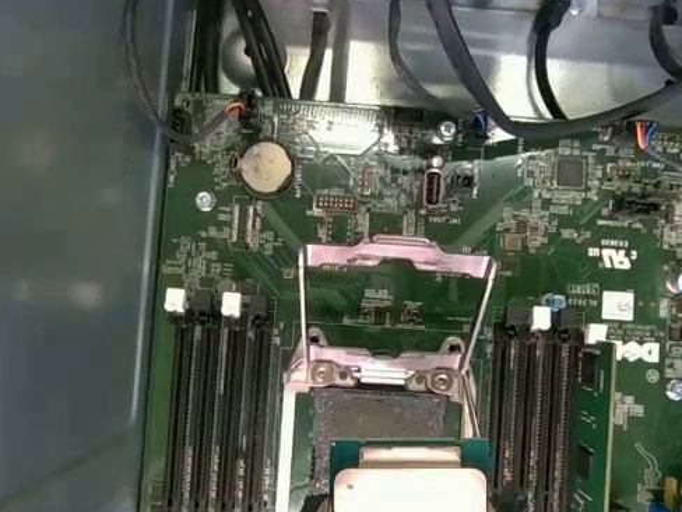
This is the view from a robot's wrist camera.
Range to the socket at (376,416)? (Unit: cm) ~21.2 centimetres
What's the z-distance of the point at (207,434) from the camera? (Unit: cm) ~21.5 centimetres
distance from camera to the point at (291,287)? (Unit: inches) ~8.8 inches
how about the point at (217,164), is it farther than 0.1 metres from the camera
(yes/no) yes
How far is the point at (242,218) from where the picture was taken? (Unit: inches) ~8.9 inches
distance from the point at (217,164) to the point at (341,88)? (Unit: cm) ~6.4 centimetres
